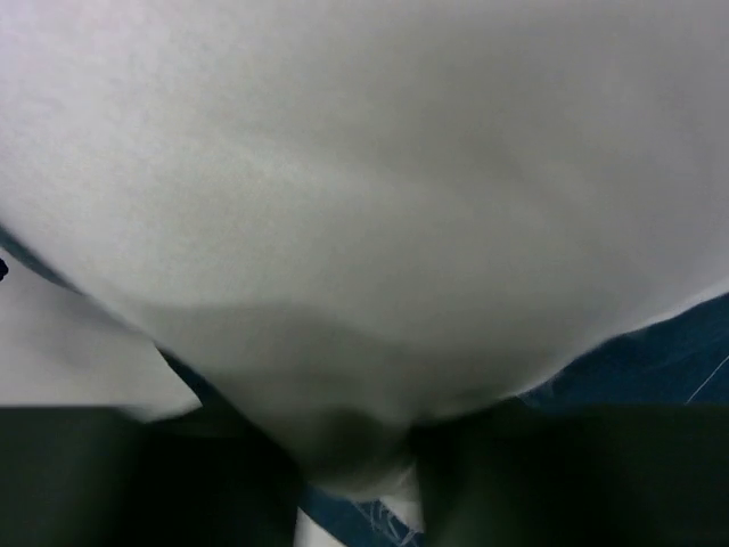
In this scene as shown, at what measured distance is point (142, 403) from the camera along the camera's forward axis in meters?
0.23

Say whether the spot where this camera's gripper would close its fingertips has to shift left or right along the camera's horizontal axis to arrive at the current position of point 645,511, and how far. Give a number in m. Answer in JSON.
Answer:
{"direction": "right", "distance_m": 0.021}

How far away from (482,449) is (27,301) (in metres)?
0.26

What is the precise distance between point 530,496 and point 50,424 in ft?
0.12

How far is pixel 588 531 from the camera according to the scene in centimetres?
2.8

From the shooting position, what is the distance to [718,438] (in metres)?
0.03

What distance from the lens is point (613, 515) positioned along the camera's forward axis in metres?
0.03

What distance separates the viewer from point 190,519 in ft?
0.15

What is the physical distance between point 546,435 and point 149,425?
0.03m

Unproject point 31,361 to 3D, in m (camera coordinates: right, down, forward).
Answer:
(-0.174, 0.047, 0.233)

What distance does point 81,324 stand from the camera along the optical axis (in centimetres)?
22.8

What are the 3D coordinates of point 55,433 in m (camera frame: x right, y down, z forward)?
(-0.022, 0.012, 0.032)

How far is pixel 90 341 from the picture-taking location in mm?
228

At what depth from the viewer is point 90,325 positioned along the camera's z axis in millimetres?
228

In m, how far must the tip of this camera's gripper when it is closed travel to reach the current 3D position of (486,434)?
0.11

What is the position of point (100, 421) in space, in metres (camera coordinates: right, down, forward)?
(-0.019, 0.011, 0.033)

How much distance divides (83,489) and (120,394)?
0.759ft

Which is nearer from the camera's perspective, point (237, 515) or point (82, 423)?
point (82, 423)

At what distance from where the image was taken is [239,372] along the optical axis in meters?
0.09

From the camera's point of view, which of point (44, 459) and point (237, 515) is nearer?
point (44, 459)

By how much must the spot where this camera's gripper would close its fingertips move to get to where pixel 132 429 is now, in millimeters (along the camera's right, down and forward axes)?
(-15, -7, -115)

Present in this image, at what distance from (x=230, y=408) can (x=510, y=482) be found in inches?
2.23

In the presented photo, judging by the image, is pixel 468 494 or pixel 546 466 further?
pixel 468 494

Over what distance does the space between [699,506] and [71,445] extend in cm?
4.2
